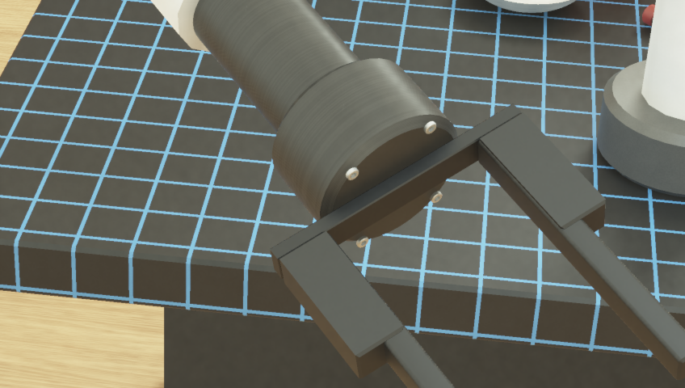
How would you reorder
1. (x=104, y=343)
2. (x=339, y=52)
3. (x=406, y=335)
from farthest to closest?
(x=104, y=343)
(x=339, y=52)
(x=406, y=335)

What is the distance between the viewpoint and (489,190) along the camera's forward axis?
92.0cm

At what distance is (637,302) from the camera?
2.091 feet

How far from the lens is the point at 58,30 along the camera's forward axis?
1.039 m

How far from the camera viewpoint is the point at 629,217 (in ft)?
2.973

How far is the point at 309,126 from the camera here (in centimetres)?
67.2

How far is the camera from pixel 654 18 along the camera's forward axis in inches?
36.02

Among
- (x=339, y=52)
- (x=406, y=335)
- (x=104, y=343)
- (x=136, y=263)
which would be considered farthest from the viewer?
(x=104, y=343)

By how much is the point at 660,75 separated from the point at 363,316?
32.9 cm

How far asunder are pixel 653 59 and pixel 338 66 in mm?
277

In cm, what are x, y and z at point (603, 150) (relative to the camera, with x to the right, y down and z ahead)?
(13.4, -2.2, 94.4)

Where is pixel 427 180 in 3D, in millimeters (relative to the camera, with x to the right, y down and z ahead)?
(32, -5, 683)

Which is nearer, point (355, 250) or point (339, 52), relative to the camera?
point (339, 52)

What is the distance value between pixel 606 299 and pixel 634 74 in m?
0.325

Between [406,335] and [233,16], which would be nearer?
[406,335]

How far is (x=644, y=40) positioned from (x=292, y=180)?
0.435 metres

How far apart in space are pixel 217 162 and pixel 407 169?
10.43 inches

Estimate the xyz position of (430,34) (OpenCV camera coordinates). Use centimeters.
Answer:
(5.0, -9.1, 105.8)

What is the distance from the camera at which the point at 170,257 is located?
2.816ft

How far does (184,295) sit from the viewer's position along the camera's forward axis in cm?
86.7

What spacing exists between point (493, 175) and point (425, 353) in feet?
0.282

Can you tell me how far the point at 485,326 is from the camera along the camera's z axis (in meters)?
0.859
